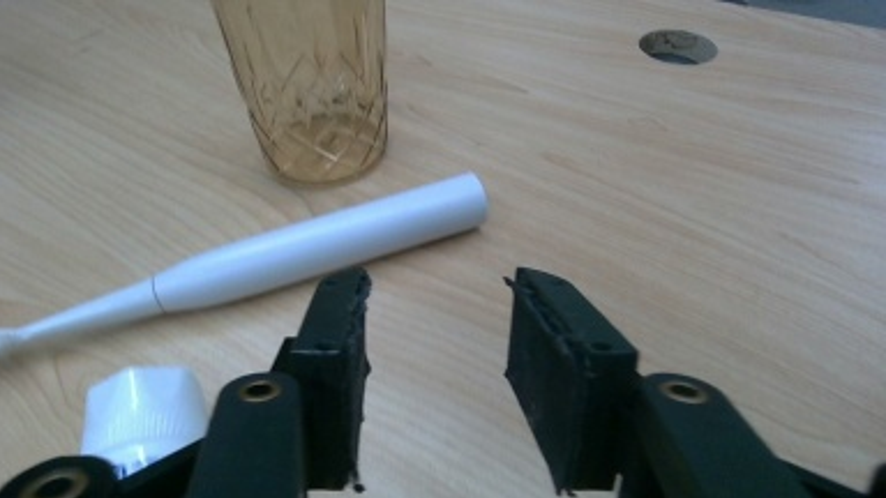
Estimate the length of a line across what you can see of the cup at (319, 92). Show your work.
Physical size: about 6.9 cm
Edge pixels: (241, 92), (386, 92)
Apparent size = 386 - 241 = 145 px
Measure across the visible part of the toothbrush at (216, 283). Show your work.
Physical size: about 2.3 cm
Edge pixels: (207, 252), (222, 303)
Apparent size = sqrt((222 - 207)^2 + (303 - 252)^2) = 53 px
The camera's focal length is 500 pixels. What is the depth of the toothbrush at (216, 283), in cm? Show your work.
Distance = focal length * physical size / apparent size = 500 * 2.3 / 53 = 21.7 cm
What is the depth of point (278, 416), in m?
0.066
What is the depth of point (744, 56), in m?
0.329
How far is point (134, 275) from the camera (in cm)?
23.5
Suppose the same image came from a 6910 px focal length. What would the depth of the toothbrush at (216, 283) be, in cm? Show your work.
Distance = focal length * physical size / apparent size = 6910 * 2.3 / 53 = 299.9 cm
